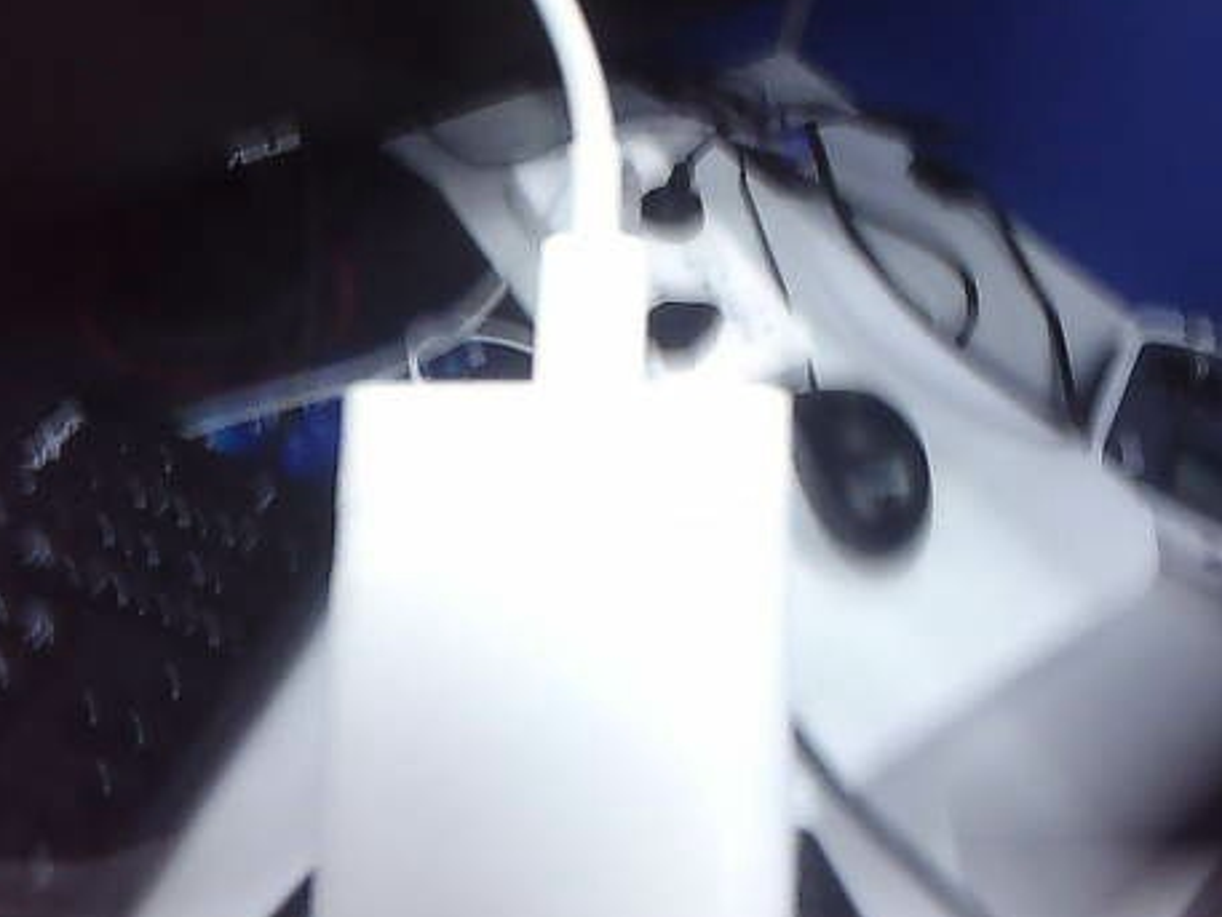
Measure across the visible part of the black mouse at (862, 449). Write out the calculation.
Actual size ≈ 7.7 cm
Edges: (862, 391), (862, 552)
Size in pixels = 552 - 391 = 161 px
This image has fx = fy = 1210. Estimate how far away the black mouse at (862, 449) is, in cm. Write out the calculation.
Depth = focal length · actual size / size in pixels = 1210 · 7.7 / 161 = 57.9 cm
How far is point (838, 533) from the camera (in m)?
0.56
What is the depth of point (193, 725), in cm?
41.7
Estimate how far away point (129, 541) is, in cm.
45.2
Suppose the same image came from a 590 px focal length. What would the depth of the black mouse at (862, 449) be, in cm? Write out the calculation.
Depth = focal length · actual size / size in pixels = 590 · 7.7 / 161 = 28.2 cm
